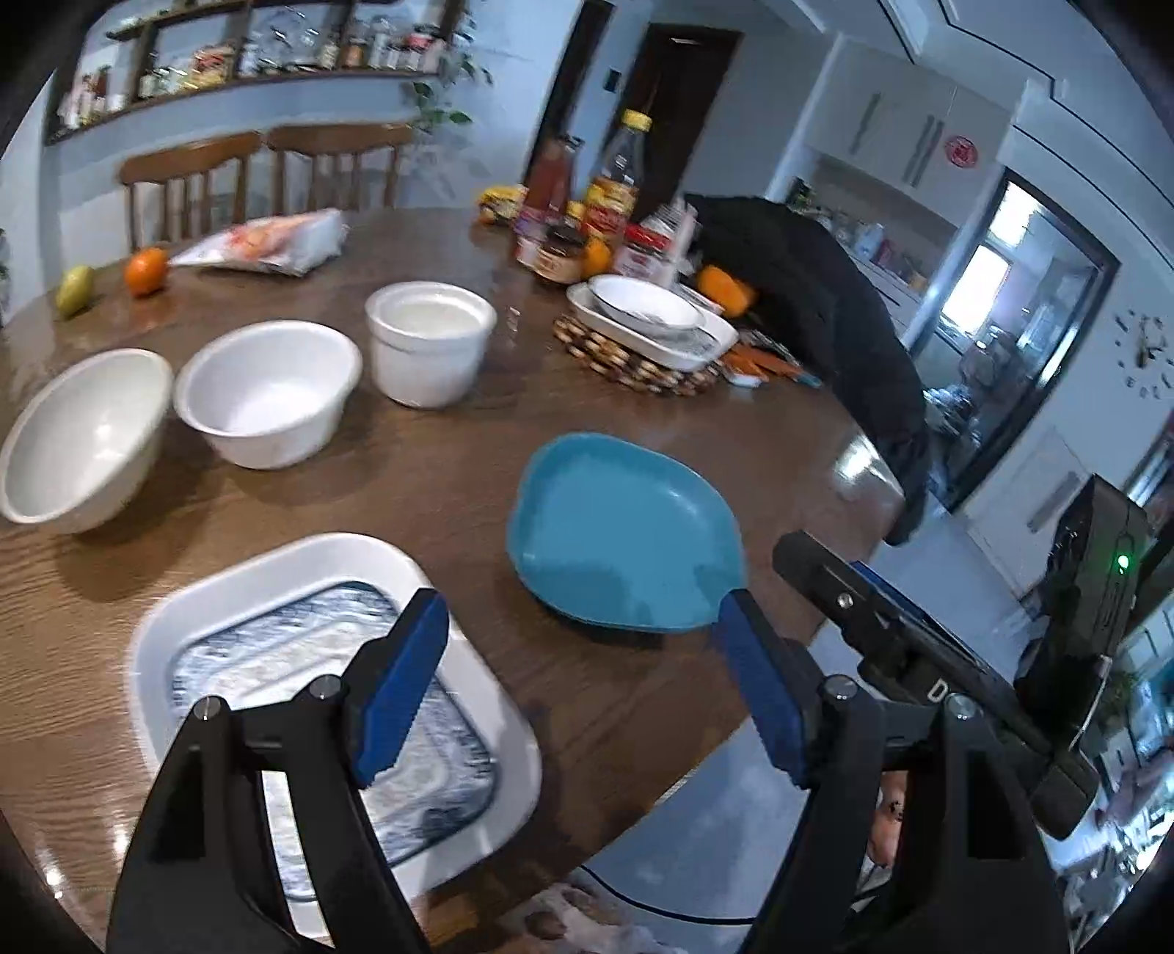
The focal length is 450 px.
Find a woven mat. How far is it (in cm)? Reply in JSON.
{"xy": [632, 367], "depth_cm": 38.1}
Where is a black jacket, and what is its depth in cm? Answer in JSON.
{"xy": [830, 308], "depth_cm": 58.9}
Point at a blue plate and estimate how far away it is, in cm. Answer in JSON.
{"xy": [624, 528], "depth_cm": 26.6}
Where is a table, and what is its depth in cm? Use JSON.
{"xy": [661, 411], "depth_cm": 38.2}
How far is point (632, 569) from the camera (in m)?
0.248
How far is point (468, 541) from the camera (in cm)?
23.2
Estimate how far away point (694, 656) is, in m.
0.222
